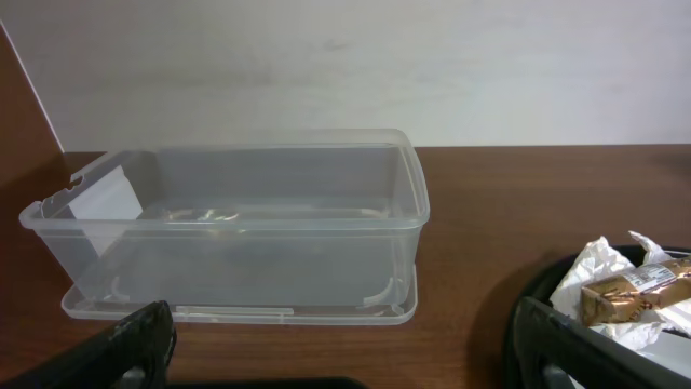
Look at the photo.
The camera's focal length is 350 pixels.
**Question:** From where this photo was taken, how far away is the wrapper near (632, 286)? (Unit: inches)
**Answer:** Around 10.8 inches.

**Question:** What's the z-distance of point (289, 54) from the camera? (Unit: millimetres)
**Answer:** Somewhere near 545 millimetres.

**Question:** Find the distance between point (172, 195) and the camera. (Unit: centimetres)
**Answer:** It's 45.8 centimetres away.

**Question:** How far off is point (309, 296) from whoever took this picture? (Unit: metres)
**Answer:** About 0.309 metres from the camera.

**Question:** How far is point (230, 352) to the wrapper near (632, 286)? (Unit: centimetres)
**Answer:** It comes to 32.3 centimetres.

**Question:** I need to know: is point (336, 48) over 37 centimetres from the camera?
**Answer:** yes

